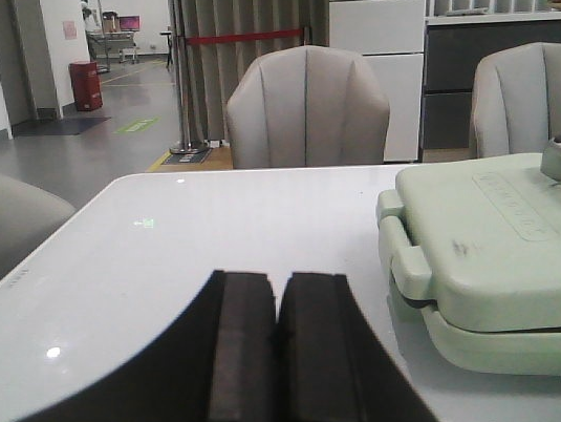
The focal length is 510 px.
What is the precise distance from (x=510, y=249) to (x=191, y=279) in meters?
0.331

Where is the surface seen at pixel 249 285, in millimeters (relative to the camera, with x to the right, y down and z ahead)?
(-7, 16, 109)

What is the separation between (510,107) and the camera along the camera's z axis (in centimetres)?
129.9

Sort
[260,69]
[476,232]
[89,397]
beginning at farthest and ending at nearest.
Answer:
[260,69], [476,232], [89,397]

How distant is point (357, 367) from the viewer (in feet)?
0.273

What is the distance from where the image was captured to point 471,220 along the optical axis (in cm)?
42.3

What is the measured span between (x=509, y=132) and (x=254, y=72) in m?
0.743

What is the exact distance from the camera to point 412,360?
1.364 ft

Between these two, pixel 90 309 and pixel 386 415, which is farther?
pixel 90 309

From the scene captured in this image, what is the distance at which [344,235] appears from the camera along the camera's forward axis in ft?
2.153

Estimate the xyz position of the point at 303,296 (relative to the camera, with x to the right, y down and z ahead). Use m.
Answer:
(0.005, 0.017, 0.104)

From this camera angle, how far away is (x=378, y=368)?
3.30 inches

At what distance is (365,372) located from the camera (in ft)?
0.271

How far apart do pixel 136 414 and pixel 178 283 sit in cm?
50.4

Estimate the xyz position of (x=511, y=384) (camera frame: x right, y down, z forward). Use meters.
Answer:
(0.169, 0.127, 0.385)

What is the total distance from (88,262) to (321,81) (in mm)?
1122

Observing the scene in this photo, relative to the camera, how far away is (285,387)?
0.262 feet

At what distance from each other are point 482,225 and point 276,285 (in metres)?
0.221

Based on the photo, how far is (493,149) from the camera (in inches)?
49.32

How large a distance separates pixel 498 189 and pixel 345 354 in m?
0.432

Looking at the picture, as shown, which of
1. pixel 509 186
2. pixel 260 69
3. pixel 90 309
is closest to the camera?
pixel 509 186

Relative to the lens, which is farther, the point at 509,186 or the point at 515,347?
the point at 509,186

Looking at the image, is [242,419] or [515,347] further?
[515,347]
